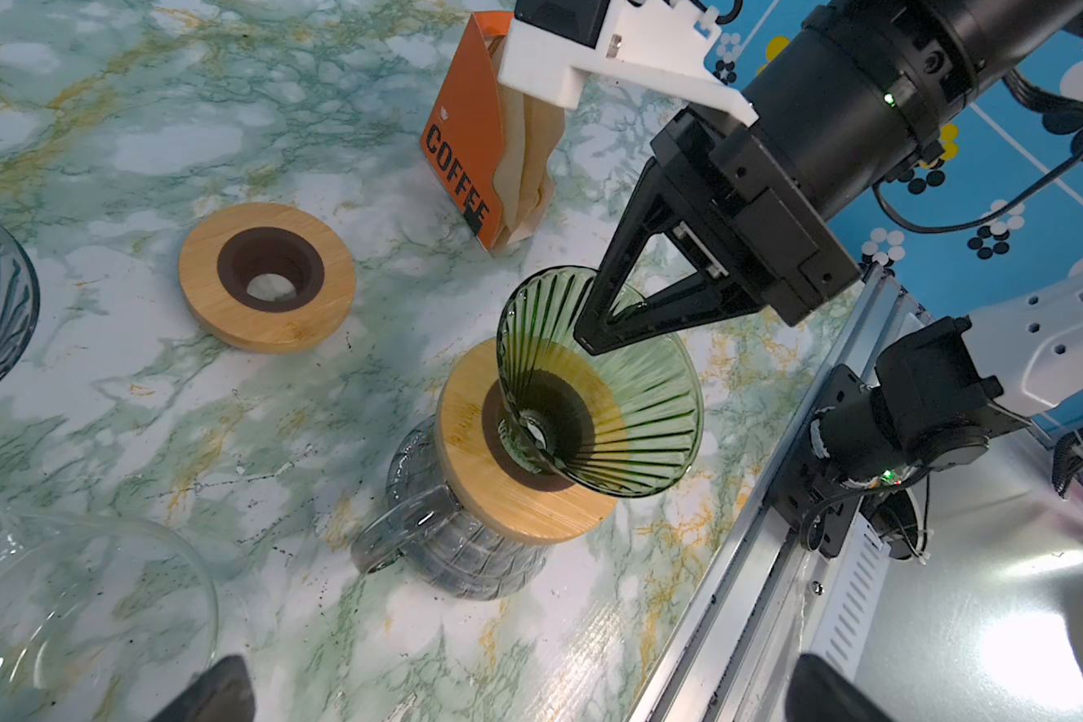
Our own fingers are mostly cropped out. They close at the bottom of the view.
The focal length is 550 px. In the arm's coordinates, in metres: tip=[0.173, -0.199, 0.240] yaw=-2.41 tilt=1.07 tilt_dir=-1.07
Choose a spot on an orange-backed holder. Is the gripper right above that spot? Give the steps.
Orange-backed holder: at (491, 132)
Going straight down, the gripper lands at: (338, 717)
Gap right in the picture ≈ 0.044 m
Gap up in the picture ≈ 0.339 m
Picture right, in the arm's axes = (cos(yaw), sin(yaw)) = (cos(-2.41), sin(-2.41)) = (-0.744, -0.668)
Picture up, in the arm's axes = (-sin(yaw), cos(yaw)) = (0.668, -0.744)
Move = gap right × picture right + gap up × picture up = 0.044 × (-0.744, -0.668) + 0.339 × (0.668, -0.744) = (0.194, -0.282) m
Target = tip + move = (0.173, -0.199) + (0.194, -0.282) = (0.367, -0.481) m
Distance to move = √(0.194² + (-0.282)²) = 0.342 m
Lined up (within 0.02 m)? 0.342 ≥ 0.02, so no
